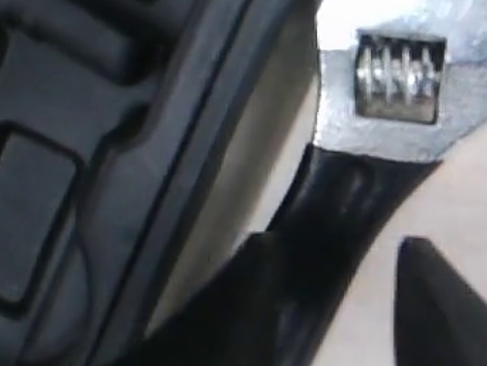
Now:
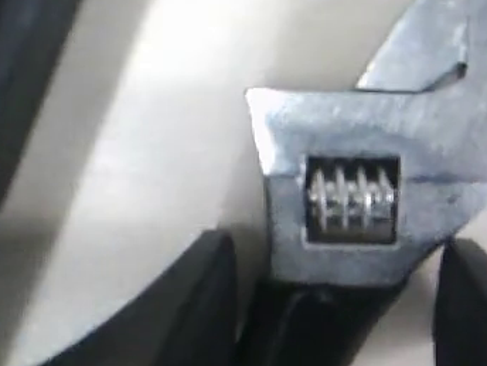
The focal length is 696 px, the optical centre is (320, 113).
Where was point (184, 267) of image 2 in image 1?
on the gripper
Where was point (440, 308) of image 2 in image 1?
on the gripper
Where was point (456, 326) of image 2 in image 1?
on the gripper
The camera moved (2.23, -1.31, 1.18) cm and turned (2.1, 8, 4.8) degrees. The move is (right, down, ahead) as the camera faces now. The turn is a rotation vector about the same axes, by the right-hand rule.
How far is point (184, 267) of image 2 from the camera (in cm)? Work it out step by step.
Match in image 1: it moves with the camera, so can't triangulate
Depth ~ 10.0 cm
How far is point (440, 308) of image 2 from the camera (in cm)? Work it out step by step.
Match in image 1: it moves with the camera, so can't triangulate
Depth ~ 11.3 cm
